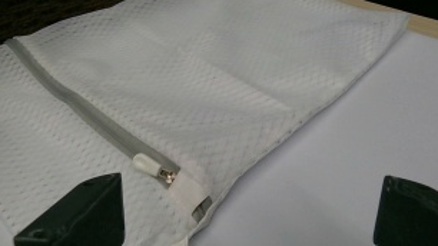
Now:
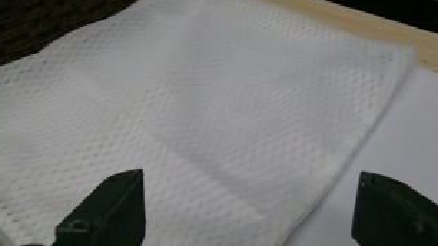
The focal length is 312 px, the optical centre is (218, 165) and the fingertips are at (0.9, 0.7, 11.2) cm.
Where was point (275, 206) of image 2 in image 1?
[300, 104]
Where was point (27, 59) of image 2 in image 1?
[100, 12]
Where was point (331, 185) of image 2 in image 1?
[340, 94]
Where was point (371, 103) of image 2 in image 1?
[372, 48]
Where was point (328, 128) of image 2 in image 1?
[338, 62]
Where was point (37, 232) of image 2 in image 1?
[123, 107]
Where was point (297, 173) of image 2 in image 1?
[315, 86]
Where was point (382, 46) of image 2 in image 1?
[382, 15]
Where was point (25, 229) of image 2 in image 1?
[113, 106]
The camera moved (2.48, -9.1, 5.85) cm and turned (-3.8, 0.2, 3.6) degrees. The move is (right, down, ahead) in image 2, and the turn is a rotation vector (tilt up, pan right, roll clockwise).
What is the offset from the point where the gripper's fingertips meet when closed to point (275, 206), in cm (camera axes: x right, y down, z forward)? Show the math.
Same point in image 1: (300, 104)
Lens distortion: small
With the camera's turn undone = (300, 104) rotated by (3.8, -0.2, -3.6) degrees = (295, 77)
Parallax in y = 77 - 206 = -129 px
Pixels from centre = 77 - 165 = -88 px
Depth = (focal length * move down - pixels from centre * move ahead) / parallax = (312 * (-9.1) - (-88) * 5.85) / (-129) = (-2839.2 - (-514.8)) / (-129) = -2324.4 / (-129) = 18.0 cm
Right of the camera = (x - centre x) * depth / focal length = (275 - 218) * 18.0 / 312 = 3.3 cm
Down from the camera = (y - centre y) * depth / focal length = (206 - 165) * 18.0 / 312 = 2.4 cm
Offset = (right, down, depth) - fingertips = (3.3, 2.4, 18.0) - (0.9, 0.7, 11.2) = (2.4, 1.7, 6.8) cm
Would the fingertips close on that exact spot? no
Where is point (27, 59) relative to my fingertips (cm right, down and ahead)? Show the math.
Same point in image 1: (100, 12)
Lens distortion: small
With the camera's turn undone = (100, 12) rotated by (3.8, -0.2, -3.6) degrees = (84, -7)
Parallax in y = -7 - 59 = -66 px
Pixels from centre = -7 - 165 = -172 px
Depth = (focal length * move down - pixels from centre * move ahead) / parallax = (312 * (-9.1) - (-172) * 5.85) / (-66) = (-2839.2 - (-1006.2)) / (-66) = -1833 / (-66) = 27.8 cm
Right of the camera ≈ -17.2 cm
Down from the camera ≈ -9.6 cm
Offset = (right, down, depth) - fingertips = (-17.2, -9.6, 27.8) - (0.9, 0.7, 11.2) = (-18.1, -10.3, 16.6) cm
Would the fingertips close on that exact spot? no
